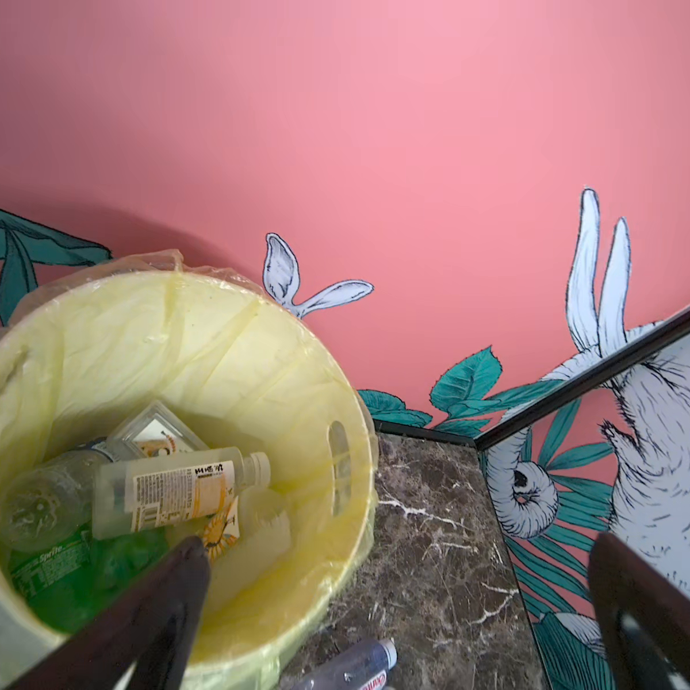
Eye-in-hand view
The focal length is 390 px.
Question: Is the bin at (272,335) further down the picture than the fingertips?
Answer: No

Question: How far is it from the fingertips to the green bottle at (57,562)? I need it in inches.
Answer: 16.3 inches

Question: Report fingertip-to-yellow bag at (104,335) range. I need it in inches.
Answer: 13.0 inches

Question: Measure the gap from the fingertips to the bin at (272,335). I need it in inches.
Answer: 12.7 inches

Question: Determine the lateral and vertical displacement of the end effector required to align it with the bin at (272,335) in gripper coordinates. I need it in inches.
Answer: Left: 4.7 inches / down: 3.5 inches

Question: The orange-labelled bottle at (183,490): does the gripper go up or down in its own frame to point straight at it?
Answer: Down

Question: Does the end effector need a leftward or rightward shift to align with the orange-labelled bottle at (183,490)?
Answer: Left

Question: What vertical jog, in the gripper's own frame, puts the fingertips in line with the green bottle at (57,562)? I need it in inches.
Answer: Down: 9.3 inches

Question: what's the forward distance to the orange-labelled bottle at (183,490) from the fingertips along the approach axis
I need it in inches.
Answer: 7.9 inches

